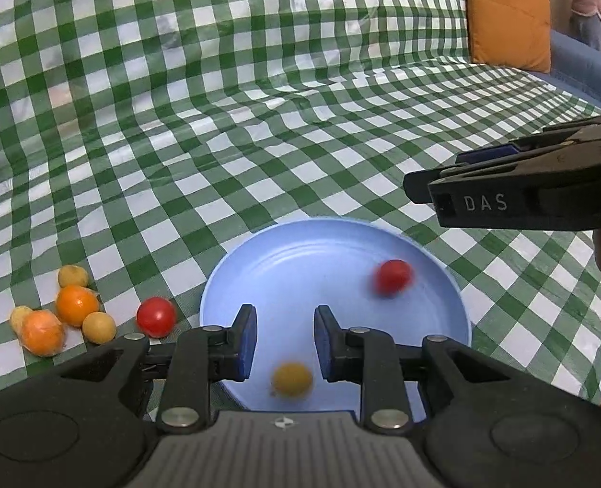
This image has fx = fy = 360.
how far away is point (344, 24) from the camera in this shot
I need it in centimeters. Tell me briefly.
The camera is separated from point (344, 24) by 61.5 centimeters.
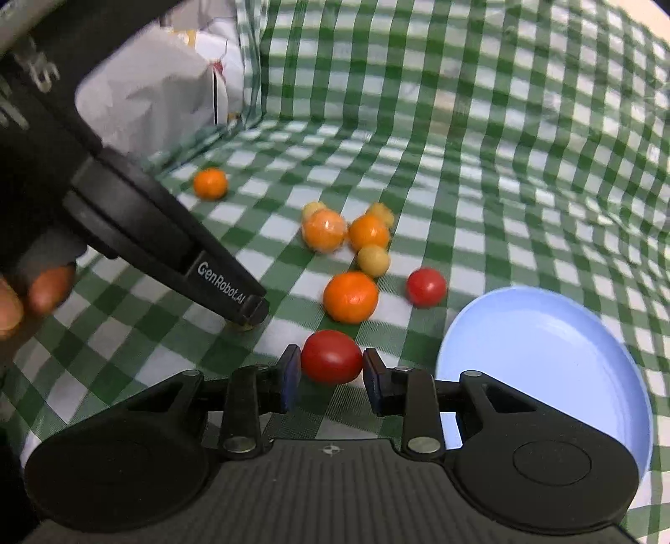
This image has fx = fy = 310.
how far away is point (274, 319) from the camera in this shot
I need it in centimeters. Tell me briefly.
The camera is separated from point (274, 319) by 21.8 centimeters.
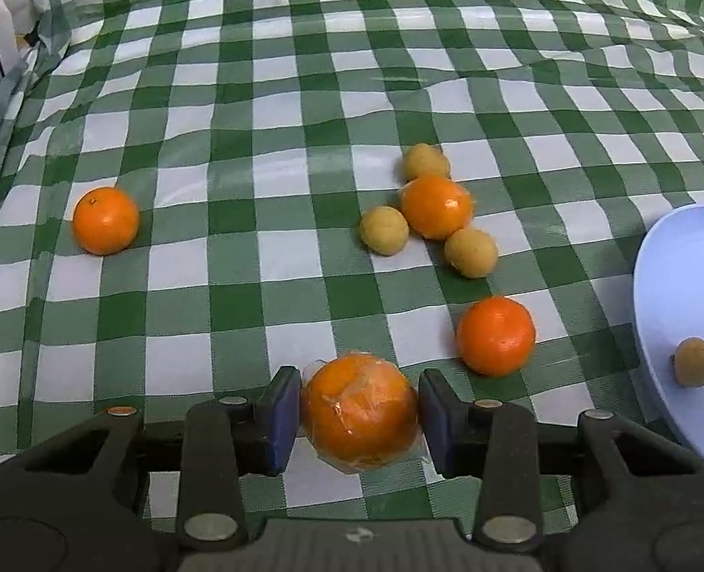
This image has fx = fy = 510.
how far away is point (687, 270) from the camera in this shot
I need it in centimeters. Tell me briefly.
The camera is separated from point (687, 270) by 27.4 centimeters.
